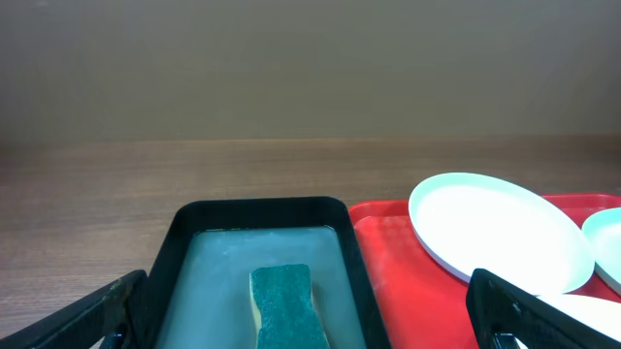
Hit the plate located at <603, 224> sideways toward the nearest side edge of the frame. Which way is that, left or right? Right.
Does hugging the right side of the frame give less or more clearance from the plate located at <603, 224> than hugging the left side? Less.
